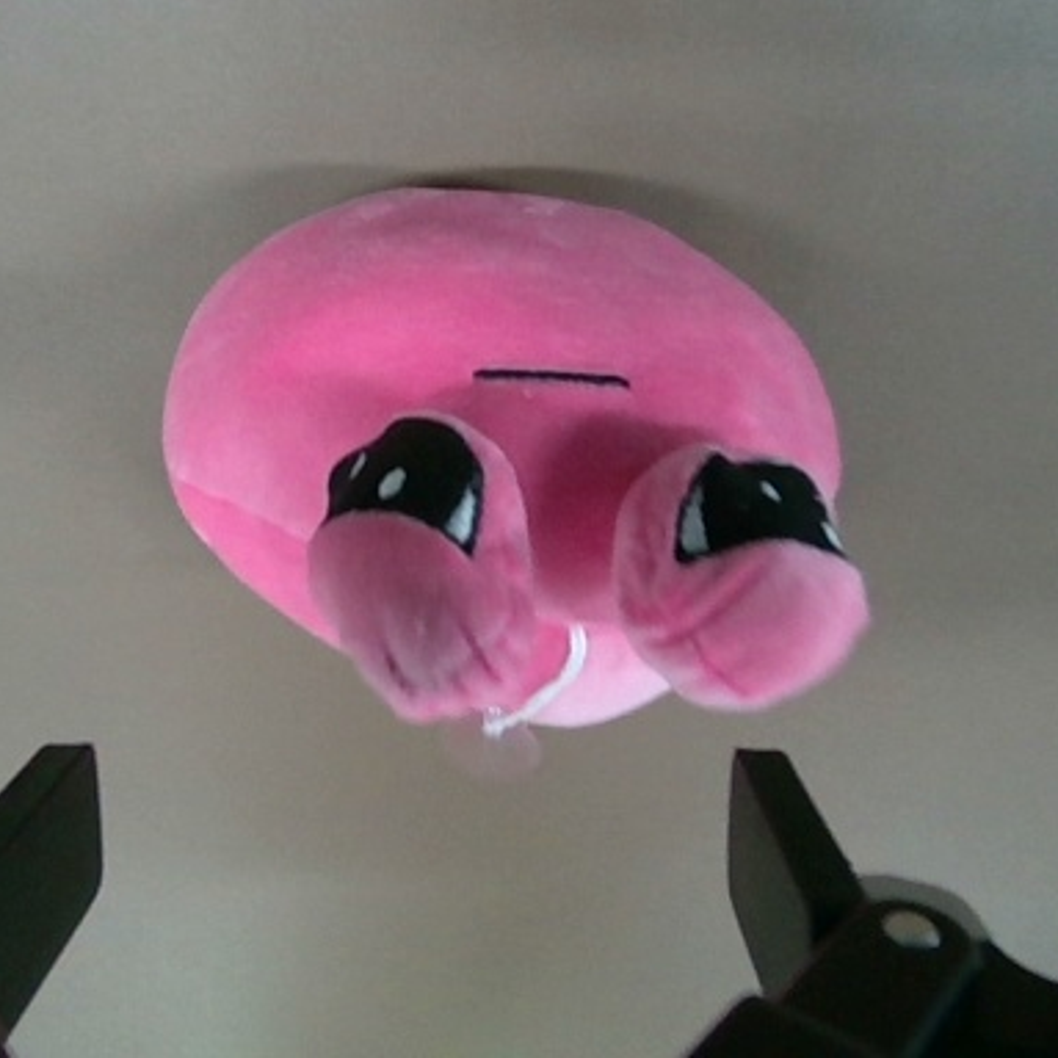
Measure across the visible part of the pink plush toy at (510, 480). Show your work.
Physical span ≈ 14.1 cm
Edges: (479, 190), (536, 720)
Span in the image = sqrt((536 - 479)^2 + (720 - 190)^2) = 533 px
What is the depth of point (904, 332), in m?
0.38
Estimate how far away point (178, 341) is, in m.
0.37
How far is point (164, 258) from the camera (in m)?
0.36
